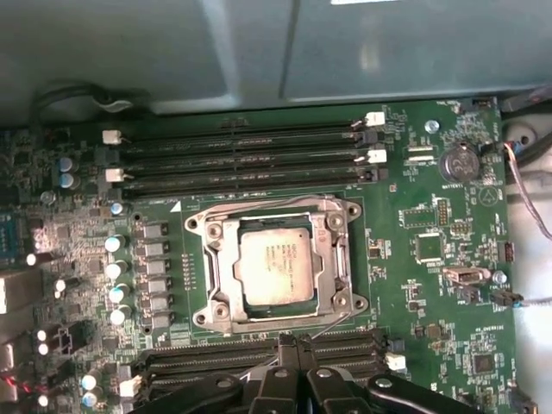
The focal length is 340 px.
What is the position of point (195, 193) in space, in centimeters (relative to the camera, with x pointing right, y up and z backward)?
(-4.7, 1.0, -19.7)

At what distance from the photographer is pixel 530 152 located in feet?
0.708

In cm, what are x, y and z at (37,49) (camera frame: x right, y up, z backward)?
(-8.7, 5.9, -12.2)

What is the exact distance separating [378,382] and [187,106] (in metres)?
0.167

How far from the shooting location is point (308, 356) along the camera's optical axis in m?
0.133

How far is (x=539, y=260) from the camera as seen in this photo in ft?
0.728

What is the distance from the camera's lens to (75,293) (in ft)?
0.645

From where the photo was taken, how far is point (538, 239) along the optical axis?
0.222m

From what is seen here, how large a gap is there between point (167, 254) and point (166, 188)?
0.127ft

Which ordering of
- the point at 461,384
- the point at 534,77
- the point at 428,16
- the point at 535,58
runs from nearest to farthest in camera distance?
the point at 428,16 → the point at 535,58 → the point at 534,77 → the point at 461,384

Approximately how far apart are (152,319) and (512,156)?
8.70 inches

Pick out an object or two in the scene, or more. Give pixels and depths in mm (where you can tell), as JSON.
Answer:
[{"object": "cover", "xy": [332, 260], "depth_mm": 195}, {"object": "thin wire lever", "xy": [260, 204]}, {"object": "chip", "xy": [276, 266], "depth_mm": 193}]

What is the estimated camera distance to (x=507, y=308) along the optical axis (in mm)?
208

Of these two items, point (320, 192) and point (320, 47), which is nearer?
point (320, 47)

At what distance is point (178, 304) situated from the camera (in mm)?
199

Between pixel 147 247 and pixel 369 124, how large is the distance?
0.142 meters

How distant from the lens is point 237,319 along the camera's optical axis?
0.194 metres

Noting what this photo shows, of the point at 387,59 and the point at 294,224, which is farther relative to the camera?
the point at 294,224
